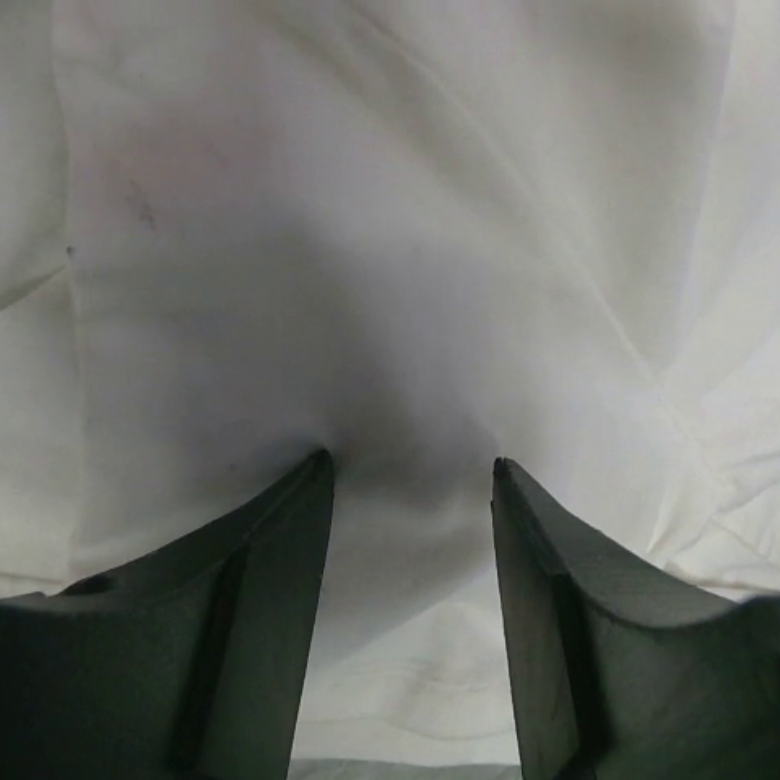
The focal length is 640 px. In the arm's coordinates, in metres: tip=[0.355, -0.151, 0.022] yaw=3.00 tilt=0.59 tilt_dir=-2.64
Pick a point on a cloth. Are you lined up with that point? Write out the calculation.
Cloth: at (593, 242)
Where the gripper would land: (393, 449)
Offset right in the picture ≈ 0.054 m
Offset up in the picture ≈ 0.044 m
Picture right, in the arm's axes = (cos(yaw), sin(yaw)) = (cos(3.00), sin(3.00)) = (-0.990, 0.141)
Picture up, in the arm's axes = (-sin(yaw), cos(yaw)) = (-0.141, -0.990)
Move = offset right * picture right + offset up * picture up = 0.054 * (-0.990, 0.141) + 0.044 * (-0.141, -0.990) = (-0.060, -0.036) m
Target = tip + move = (0.355, -0.151) + (-0.060, -0.036) = (0.295, -0.187) m
Distance to move = sqrt((-0.060)^2 + (-0.036)^2) = 0.070 m
Lined up (within 0.02 m)? 0.070 >= 0.02, so no
